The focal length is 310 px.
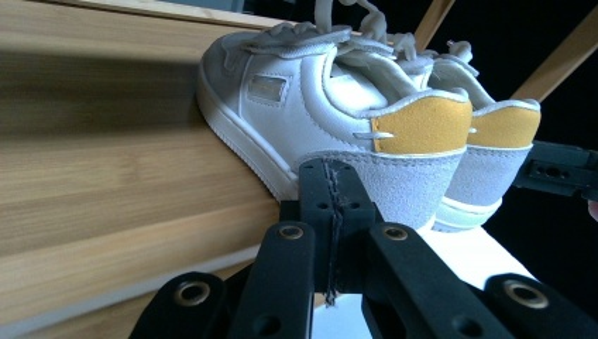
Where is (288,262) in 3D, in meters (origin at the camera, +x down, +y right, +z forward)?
(0.019, -0.002, 0.063)

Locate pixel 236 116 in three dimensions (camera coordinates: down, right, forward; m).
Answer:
(-0.025, -0.029, 0.143)

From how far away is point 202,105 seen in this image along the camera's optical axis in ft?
0.55

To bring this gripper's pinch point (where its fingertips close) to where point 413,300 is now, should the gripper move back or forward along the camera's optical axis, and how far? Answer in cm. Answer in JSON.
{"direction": "back", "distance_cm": 6.1}

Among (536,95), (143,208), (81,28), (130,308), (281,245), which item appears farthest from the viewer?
(536,95)

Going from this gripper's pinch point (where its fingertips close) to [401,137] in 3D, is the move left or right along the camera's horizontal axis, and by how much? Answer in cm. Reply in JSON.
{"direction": "right", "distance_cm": 2.7}

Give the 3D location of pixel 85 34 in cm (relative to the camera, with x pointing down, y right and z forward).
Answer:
(-8.4, -13.2, 18.8)

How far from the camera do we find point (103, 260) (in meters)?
0.10

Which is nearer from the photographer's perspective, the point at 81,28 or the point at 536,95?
the point at 81,28

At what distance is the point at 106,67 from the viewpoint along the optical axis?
0.17m

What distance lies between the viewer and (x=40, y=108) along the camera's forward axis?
13.8cm

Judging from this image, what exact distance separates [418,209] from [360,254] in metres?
0.07

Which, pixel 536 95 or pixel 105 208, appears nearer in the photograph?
pixel 105 208

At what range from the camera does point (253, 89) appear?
0.14 meters

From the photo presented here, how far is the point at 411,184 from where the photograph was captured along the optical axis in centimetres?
12.3

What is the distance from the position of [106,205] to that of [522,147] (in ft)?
0.62

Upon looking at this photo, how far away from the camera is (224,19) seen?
0.871 ft

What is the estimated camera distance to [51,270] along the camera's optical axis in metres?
0.09

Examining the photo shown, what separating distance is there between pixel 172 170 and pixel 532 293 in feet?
0.43

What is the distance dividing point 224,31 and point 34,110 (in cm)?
16.0

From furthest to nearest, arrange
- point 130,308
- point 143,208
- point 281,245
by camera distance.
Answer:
point 143,208, point 130,308, point 281,245

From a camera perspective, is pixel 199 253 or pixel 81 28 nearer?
pixel 199 253

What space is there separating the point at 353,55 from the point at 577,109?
846mm

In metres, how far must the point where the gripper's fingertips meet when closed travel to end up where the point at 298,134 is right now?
0.03

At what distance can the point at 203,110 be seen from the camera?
0.17m

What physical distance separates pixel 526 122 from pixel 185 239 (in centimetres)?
16.3

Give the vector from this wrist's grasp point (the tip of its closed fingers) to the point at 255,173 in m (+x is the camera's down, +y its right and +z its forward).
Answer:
(-0.006, -0.031, 0.037)
